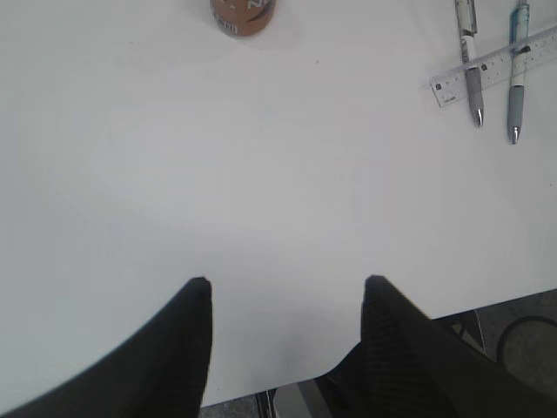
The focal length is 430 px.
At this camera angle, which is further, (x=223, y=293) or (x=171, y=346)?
(x=223, y=293)

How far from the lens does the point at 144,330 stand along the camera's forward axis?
3.53 inches

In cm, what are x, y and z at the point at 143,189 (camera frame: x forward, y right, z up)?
(37.7, -11.9, 0.5)

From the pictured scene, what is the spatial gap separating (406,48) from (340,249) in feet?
0.663

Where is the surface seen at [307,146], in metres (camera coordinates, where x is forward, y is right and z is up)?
(0.395, 0.027, 0.045)

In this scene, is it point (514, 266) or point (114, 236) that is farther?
point (514, 266)

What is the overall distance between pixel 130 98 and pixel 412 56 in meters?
0.265

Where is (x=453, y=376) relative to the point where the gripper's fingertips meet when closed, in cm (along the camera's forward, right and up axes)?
(-4.8, 2.7, 0.1)

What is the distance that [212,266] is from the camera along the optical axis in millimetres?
379

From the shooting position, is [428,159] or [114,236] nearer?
[114,236]

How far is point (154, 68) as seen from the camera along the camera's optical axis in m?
0.386

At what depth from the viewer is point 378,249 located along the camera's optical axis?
15.57 inches

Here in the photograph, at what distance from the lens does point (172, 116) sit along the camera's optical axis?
1.261 ft

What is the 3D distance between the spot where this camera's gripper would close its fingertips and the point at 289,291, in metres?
0.270

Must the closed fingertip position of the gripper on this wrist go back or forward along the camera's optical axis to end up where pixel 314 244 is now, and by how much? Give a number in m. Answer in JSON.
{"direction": "forward", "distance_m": 0.269}

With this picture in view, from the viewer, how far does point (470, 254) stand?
40.4cm

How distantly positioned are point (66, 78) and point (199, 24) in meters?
0.126

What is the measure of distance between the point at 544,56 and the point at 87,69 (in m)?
0.432

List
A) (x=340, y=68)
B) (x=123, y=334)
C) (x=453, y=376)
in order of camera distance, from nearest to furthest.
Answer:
(x=453, y=376), (x=123, y=334), (x=340, y=68)

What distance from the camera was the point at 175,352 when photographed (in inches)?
3.38

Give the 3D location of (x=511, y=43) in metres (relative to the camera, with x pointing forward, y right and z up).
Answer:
(0.424, 0.228, 0.149)

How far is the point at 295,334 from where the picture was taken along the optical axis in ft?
1.255

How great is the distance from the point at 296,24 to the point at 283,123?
94mm

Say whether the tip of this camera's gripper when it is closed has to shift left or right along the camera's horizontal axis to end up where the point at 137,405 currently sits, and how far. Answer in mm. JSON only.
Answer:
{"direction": "left", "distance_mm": 23}

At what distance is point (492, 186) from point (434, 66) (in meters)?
0.127

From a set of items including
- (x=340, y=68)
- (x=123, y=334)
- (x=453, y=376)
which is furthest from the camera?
(x=340, y=68)

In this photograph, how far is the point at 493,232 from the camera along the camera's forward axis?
40.8 cm
